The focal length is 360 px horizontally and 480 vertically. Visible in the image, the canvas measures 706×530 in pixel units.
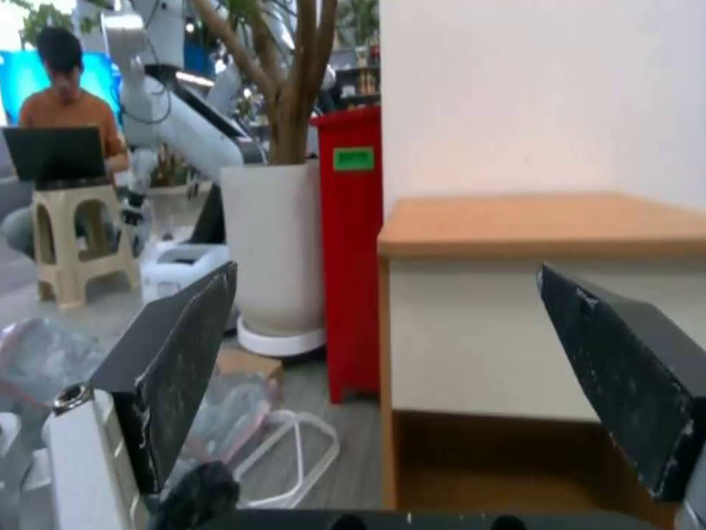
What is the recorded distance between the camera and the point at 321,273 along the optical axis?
3.573 ft

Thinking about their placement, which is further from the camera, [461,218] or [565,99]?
[565,99]

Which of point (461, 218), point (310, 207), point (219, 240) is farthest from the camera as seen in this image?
point (219, 240)

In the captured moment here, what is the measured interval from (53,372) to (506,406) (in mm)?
780

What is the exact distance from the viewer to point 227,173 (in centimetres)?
104.4

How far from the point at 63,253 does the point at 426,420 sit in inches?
71.46

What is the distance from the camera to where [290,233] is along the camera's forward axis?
1022 millimetres

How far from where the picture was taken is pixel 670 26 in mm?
594

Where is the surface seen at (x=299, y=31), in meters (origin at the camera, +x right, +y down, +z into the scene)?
(-0.147, -0.478, 0.989)

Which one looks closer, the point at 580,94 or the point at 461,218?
the point at 461,218

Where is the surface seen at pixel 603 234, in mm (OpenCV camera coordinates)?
(252, -23, 363)

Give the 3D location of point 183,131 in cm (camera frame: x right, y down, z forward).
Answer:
(-63.5, -37.3, 135.2)

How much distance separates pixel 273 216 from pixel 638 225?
81.9cm

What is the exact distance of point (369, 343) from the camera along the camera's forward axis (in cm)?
93.9

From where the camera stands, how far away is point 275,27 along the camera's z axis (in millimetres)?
1151

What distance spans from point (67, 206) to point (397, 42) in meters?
1.771

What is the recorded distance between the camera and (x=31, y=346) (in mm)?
677

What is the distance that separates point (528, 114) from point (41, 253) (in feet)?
7.196

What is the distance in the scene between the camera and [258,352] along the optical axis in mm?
1114

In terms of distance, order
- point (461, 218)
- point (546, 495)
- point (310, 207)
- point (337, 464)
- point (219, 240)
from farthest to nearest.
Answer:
point (219, 240) > point (310, 207) > point (337, 464) > point (546, 495) > point (461, 218)

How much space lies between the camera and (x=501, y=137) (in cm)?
67.0

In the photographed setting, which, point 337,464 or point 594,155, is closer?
point 594,155

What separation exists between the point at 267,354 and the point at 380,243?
786 millimetres
